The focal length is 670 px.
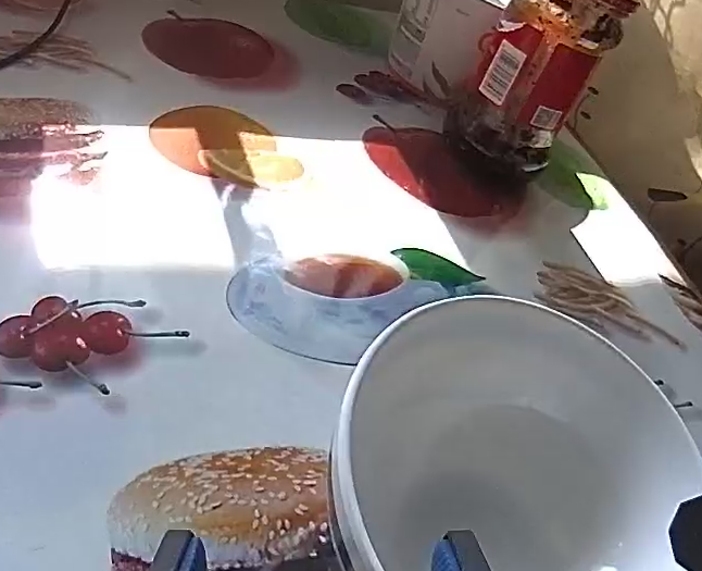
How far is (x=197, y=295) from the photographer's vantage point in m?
0.241

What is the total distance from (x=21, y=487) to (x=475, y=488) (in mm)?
127

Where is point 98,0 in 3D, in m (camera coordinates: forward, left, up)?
(0.391, 0.161, 0.193)

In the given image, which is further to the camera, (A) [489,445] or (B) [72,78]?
(B) [72,78]

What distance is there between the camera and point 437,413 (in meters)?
0.161

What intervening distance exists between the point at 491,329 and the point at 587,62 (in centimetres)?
22.0

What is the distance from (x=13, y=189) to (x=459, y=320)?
0.191 meters

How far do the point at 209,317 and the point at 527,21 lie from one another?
0.720ft

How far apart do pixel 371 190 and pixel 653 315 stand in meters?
0.167

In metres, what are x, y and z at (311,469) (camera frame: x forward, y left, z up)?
(0.207, 0.012, -0.058)

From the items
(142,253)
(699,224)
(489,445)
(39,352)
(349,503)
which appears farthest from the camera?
(699,224)

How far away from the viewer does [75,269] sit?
0.756 ft

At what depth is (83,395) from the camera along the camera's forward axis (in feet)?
0.646

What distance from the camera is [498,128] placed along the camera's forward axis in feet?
1.156

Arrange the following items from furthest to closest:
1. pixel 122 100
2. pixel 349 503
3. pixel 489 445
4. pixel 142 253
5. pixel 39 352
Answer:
1. pixel 122 100
2. pixel 142 253
3. pixel 39 352
4. pixel 489 445
5. pixel 349 503

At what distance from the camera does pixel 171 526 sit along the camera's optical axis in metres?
0.177

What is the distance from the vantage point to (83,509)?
17.1 cm

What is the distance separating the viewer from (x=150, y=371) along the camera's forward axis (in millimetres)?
212

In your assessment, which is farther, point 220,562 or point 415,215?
point 415,215

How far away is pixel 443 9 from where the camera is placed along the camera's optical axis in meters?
0.377

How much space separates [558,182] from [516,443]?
10.80 inches

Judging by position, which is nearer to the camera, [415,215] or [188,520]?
[188,520]

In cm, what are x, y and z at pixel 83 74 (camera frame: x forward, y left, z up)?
(32.4, 14.0, 11.6)
